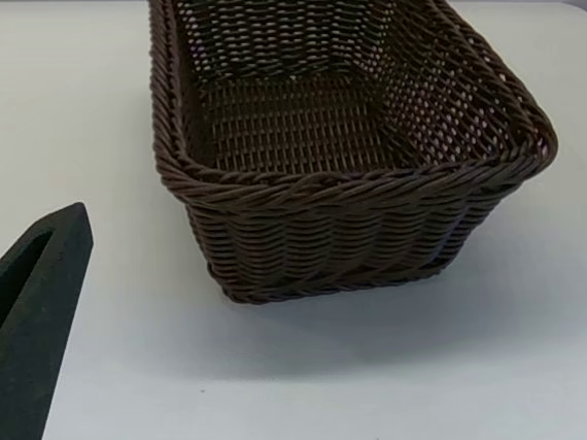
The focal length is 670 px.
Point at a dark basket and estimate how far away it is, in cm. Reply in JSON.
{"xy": [333, 101], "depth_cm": 51.2}
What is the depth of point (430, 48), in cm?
42.8
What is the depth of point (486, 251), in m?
0.392
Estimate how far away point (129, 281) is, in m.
0.378
